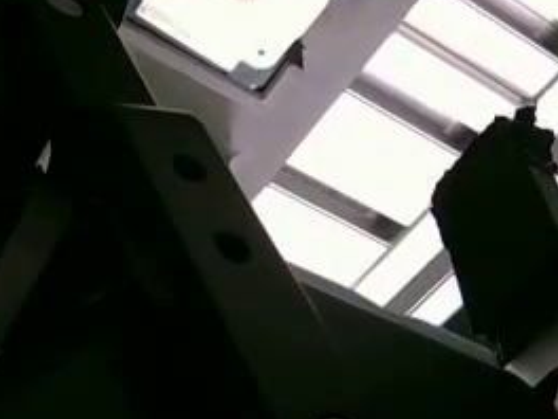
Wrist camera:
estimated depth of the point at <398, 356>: 3.5 in.
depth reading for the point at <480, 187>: 5.7 in.
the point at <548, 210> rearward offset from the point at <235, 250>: 1.9 in.
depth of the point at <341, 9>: 8.3 in.
